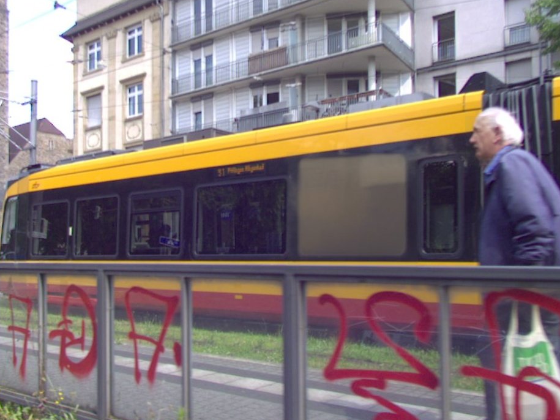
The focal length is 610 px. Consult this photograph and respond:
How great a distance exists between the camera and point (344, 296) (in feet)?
28.9

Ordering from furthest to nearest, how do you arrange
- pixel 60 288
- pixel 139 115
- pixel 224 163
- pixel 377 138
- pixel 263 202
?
pixel 139 115 → pixel 60 288 → pixel 263 202 → pixel 224 163 → pixel 377 138

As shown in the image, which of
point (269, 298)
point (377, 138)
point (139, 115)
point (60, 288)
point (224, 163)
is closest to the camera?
point (377, 138)

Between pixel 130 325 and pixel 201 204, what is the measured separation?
3.03 metres

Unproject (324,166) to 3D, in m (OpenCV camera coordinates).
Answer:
(0.63, -0.62, 9.16)

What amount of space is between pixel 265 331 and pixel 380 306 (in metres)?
2.23

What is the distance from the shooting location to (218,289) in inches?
402

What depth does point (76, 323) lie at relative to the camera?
11.5 meters

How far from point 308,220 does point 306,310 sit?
1307 millimetres

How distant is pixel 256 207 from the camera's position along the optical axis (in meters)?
11.9

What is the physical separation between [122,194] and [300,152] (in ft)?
13.7

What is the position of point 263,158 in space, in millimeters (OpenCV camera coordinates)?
(-276, -801, 9872)

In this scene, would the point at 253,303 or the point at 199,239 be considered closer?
the point at 253,303

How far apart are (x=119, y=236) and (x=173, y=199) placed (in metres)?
2.83

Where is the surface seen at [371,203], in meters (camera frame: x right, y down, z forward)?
(1.25, -0.08, 8.59)

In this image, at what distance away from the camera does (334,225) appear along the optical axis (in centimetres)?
901

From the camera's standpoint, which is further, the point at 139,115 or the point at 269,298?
the point at 139,115

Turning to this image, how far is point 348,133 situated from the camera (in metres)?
8.96

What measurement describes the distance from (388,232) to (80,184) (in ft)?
21.1

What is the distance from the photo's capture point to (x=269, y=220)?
12210 millimetres

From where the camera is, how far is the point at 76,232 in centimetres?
1251

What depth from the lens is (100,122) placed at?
37312mm

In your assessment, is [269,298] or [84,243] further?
[84,243]
